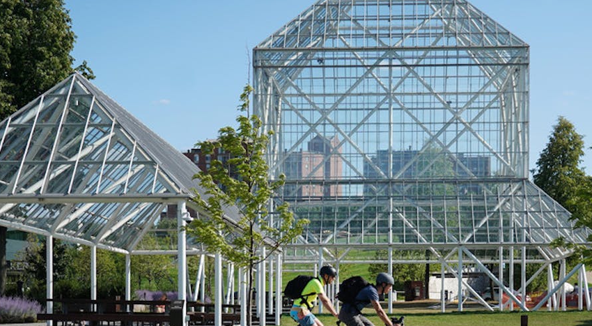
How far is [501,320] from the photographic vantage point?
4039cm

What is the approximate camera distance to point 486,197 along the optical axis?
1880 inches

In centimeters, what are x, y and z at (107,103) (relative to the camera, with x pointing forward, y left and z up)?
(2848, 563, 180)

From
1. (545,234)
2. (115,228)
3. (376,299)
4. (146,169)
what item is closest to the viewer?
(376,299)

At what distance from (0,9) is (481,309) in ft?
91.0

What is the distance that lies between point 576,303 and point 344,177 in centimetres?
2348

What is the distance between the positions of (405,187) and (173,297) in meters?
13.4

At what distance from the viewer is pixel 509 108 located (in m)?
50.0

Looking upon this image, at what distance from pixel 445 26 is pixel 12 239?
4647 centimetres

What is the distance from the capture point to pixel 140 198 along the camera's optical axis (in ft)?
80.8

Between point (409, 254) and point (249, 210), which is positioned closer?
point (249, 210)

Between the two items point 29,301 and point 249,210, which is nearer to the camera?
point 249,210

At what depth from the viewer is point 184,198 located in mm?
24372

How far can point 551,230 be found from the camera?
45626 mm

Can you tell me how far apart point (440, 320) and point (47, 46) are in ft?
67.5

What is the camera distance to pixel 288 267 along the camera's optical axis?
5042 centimetres

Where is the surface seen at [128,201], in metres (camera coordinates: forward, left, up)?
(24.93, 4.41, -1.03)

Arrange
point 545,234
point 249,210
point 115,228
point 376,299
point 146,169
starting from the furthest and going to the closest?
point 545,234 > point 115,228 > point 146,169 > point 249,210 > point 376,299

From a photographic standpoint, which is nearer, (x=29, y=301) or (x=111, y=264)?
(x=29, y=301)

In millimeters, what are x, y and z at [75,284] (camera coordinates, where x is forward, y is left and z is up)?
(44534, 10354, -5730)

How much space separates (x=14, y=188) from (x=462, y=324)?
1974 centimetres

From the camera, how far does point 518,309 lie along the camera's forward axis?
1859 inches

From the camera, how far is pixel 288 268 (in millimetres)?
50384
